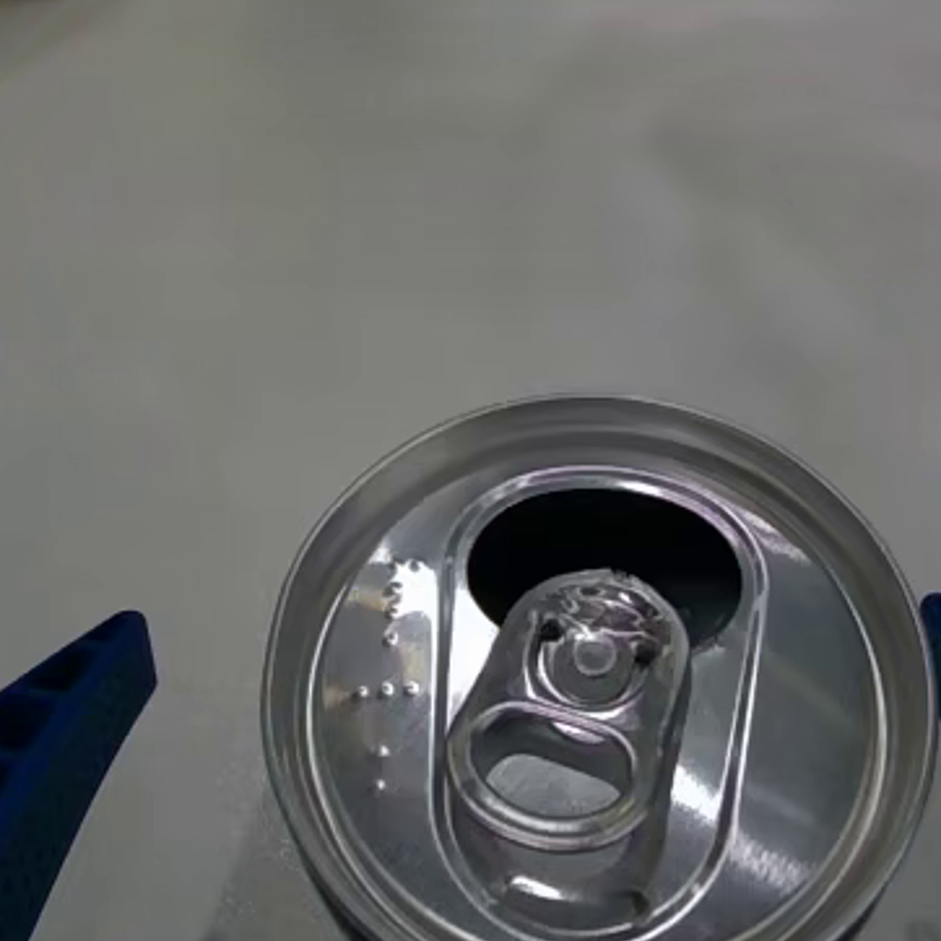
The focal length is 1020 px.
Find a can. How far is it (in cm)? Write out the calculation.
Position in the image: (593, 765)
Edge pixels: (327, 901), (923, 635)
Size in pixels = √((923 − 327)² + (901 − 635)²) = 653 px
Physical size ≈ 5.0 cm
Depth = focal length × physical size ÷ size in pixels = 1020 × 5.0 ÷ 653 = 7.8 cm
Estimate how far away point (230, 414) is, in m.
0.237
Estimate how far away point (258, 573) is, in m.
0.206
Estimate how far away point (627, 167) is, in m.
0.305
